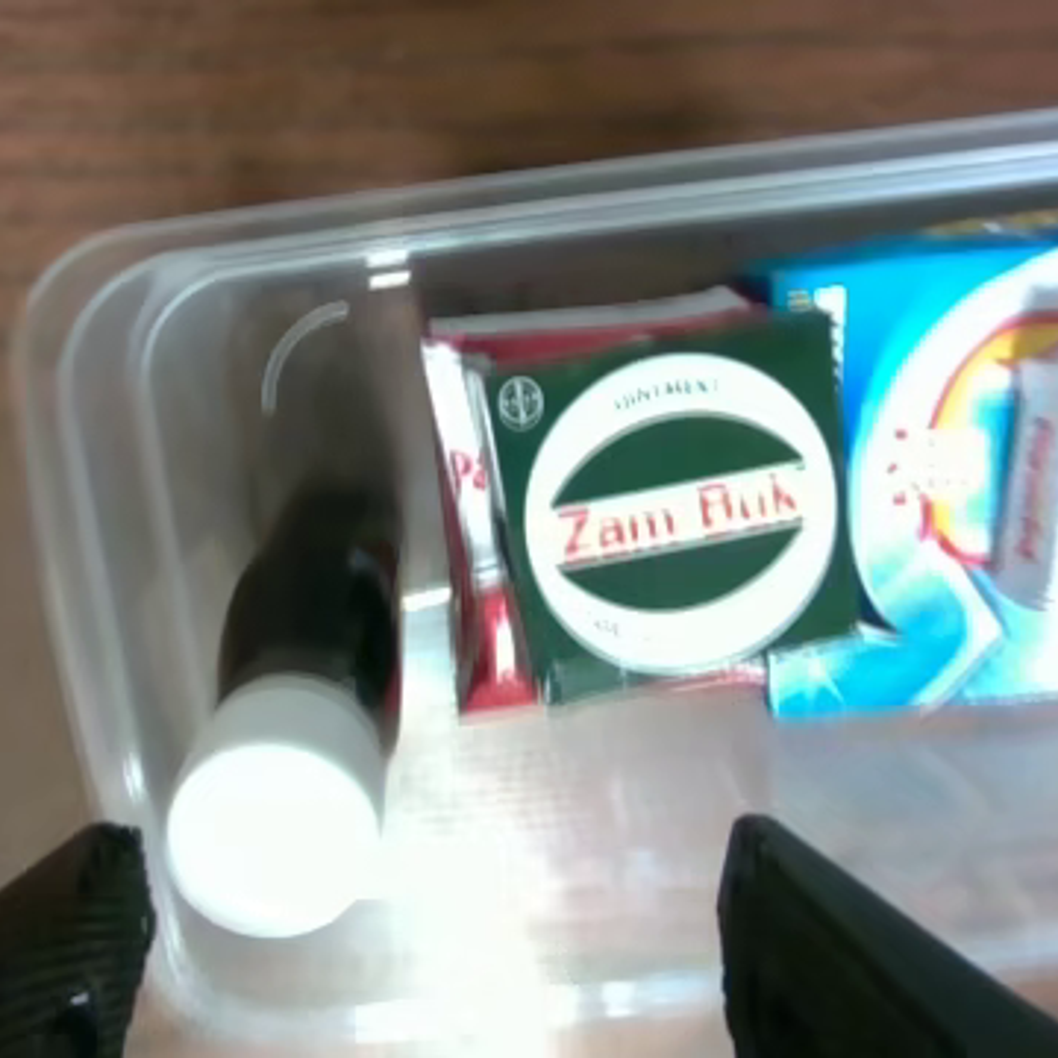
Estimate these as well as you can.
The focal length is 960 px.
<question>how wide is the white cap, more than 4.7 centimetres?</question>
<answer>no</answer>
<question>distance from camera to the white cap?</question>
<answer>13.0 centimetres</answer>
